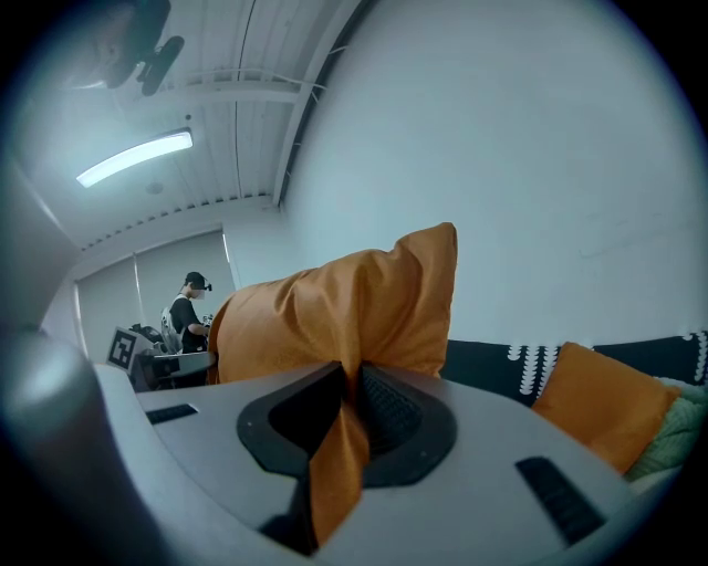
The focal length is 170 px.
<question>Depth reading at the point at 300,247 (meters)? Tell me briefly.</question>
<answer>The range from the camera to the point at 300,247 is 2.3m.</answer>
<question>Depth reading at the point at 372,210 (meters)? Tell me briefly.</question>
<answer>The range from the camera to the point at 372,210 is 1.0m.</answer>
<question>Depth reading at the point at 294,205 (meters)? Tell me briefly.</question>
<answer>The range from the camera to the point at 294,205 is 2.1m.</answer>
